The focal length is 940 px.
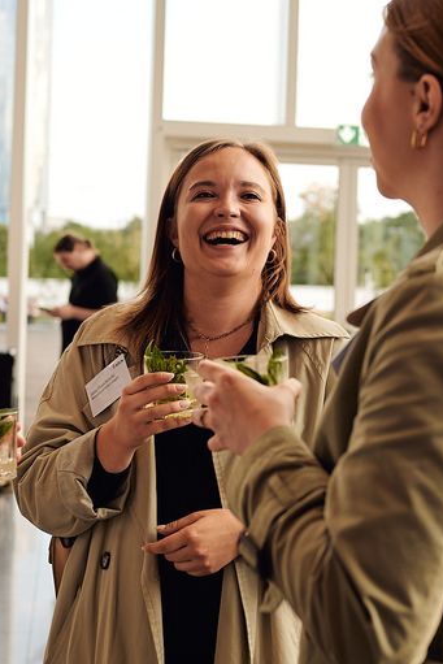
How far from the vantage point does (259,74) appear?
333 inches

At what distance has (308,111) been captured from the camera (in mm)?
8403

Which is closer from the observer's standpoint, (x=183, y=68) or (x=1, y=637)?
(x=1, y=637)

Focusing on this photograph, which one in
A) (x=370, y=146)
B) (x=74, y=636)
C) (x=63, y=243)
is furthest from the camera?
(x=63, y=243)

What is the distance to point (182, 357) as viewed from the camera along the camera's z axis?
5.29 ft

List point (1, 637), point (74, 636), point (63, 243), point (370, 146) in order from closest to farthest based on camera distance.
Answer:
point (370, 146) < point (74, 636) < point (1, 637) < point (63, 243)

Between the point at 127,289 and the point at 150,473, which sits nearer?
the point at 150,473

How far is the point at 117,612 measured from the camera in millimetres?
1742

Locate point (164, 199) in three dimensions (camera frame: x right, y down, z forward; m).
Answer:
(-0.13, -0.30, 2.12)

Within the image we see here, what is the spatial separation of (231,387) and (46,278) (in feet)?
23.5

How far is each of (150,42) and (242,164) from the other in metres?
6.53

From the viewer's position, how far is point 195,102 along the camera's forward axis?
8.30 m

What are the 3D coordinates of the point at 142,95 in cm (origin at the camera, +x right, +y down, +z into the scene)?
(-69, -205, 815)

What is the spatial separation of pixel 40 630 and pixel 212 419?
3.39 metres

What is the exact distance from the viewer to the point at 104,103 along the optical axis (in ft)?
26.6

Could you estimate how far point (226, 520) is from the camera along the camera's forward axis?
1.73 metres

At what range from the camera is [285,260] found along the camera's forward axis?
212 centimetres

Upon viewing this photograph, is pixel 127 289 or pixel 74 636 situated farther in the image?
pixel 127 289

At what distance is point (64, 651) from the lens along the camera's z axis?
5.89 ft

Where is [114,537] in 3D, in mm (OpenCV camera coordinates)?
(-203, 392, 1782)

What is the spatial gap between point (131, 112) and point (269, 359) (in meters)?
7.17

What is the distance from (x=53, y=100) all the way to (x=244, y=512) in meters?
7.48

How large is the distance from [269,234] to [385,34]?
95cm
